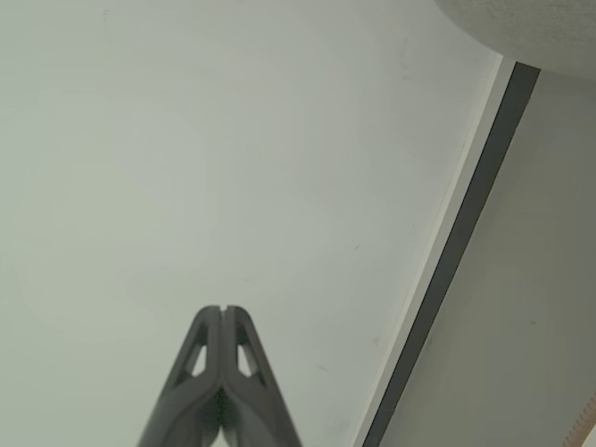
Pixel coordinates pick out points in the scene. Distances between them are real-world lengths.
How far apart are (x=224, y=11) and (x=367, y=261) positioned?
44.8 cm

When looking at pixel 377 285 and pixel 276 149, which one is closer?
pixel 276 149

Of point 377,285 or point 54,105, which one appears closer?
point 54,105

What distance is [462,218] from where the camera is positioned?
0.783 metres

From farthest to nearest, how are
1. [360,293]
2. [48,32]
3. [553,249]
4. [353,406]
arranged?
[353,406]
[360,293]
[553,249]
[48,32]

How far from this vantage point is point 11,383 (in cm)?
74.4

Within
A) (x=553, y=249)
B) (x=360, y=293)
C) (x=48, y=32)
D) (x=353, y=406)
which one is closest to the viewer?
(x=48, y=32)

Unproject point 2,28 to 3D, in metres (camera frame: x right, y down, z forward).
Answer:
(-0.372, -0.250, 0.537)

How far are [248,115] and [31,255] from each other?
0.411 meters

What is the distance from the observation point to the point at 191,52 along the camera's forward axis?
600mm

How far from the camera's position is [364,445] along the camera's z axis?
38.83 inches

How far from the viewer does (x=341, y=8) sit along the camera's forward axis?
2.045 ft

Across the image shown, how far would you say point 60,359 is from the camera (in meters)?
0.746

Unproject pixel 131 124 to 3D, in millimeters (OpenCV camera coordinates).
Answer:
(-235, -141, 618)

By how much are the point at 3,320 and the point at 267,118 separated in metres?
0.570

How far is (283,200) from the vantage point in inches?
28.09

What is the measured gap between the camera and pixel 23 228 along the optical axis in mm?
639

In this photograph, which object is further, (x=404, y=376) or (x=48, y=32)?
(x=404, y=376)

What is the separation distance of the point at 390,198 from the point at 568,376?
1.148 feet

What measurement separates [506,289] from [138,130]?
601 mm

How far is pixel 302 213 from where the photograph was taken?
72.9cm

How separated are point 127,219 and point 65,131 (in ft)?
0.500

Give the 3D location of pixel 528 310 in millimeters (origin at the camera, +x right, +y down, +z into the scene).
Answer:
(329, 126, 669)
